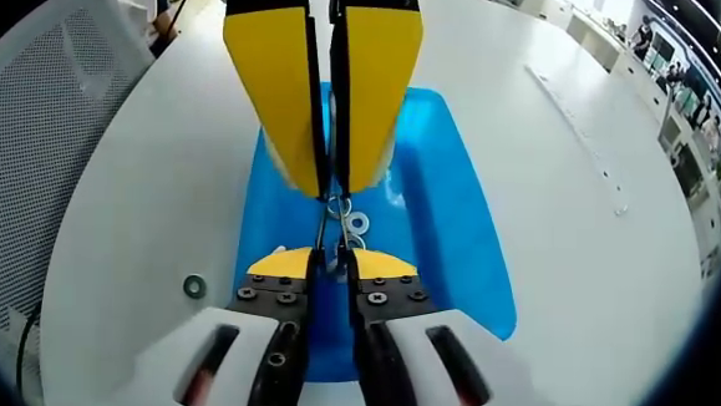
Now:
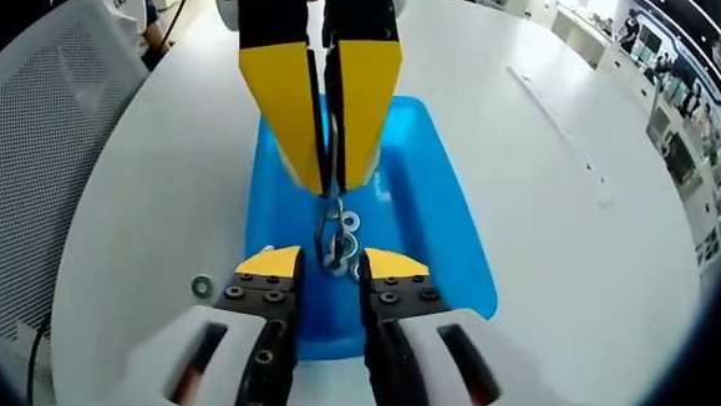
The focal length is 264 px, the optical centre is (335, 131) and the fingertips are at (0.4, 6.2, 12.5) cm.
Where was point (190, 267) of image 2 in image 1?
[184, 267]
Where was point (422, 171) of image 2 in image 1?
[439, 170]
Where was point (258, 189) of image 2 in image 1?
[256, 186]
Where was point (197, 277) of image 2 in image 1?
[189, 276]
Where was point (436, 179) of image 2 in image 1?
[454, 179]
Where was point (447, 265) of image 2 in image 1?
[463, 276]
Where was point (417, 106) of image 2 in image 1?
[436, 99]
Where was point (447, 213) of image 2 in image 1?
[466, 218]
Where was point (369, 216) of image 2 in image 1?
[379, 218]
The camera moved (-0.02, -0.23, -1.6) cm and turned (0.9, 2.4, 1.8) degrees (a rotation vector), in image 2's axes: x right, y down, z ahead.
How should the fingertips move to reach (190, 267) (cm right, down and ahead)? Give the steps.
Match in image 1: (184, 267)
Lens distortion: significant, but it mostly cancels in the depth
With the camera's turn undone = (184, 267) rotated by (-0.9, -2.4, -1.8) degrees = (172, 281)
Shift in x = 172 - 190 = -18 px
Pixels from centre = 172 - 335 = -163 px
Depth = (focal length * move right - pixels from centre * move ahead) / shift = (264 * (-0.02) - (-163) * (-1.6)) / (-18) = (-5.28 - 260.8) / (-18) = -266.08 / (-18) = 14.8 cm
Right of the camera ~ -10.3 cm
Down from the camera ~ 9.7 cm
From the fingertips = (right, down, depth) - fingertips = (-10.3, 9.7, 14.8) - (0.4, 6.2, 12.5) = (-10.7, 3.5, 2.3) cm
Is that point where the fingertips would close? no
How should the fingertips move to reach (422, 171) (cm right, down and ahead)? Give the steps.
Match in image 1: (439, 170)
Lens distortion: small
With the camera's turn undone = (439, 170) rotated by (-0.9, -2.4, -1.8) degrees = (428, 171)
Shift in x = 428 - 422 = 6 px, too small to triangulate
Depth ~ 18.5 cm
Right of the camera ~ 6.4 cm
Down from the camera ~ 2.9 cm
From the fingertips = (right, down, depth) - fingertips = (6.4, 2.9, 18.5) - (0.4, 6.2, 12.5) = (6.0, -3.3, 6.0) cm
Is that point where the fingertips would close? no
